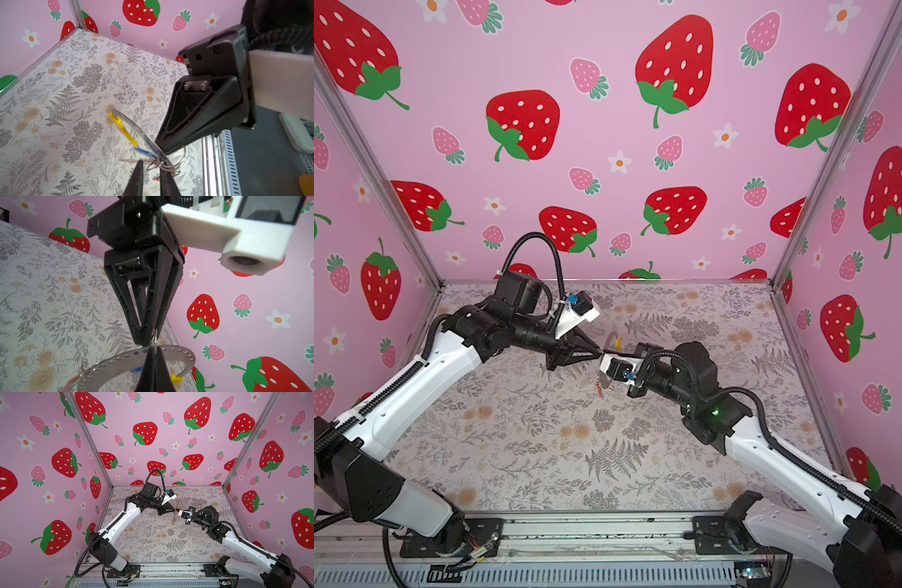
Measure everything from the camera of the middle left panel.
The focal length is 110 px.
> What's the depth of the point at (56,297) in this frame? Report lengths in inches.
13.9 inches
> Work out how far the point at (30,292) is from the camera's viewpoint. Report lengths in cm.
31.5 centimeters
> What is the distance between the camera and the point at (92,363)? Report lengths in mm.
307 millimeters
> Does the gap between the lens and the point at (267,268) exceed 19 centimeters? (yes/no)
no
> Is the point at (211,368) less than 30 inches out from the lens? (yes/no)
yes
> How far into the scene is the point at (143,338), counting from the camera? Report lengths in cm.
10.2 centimeters
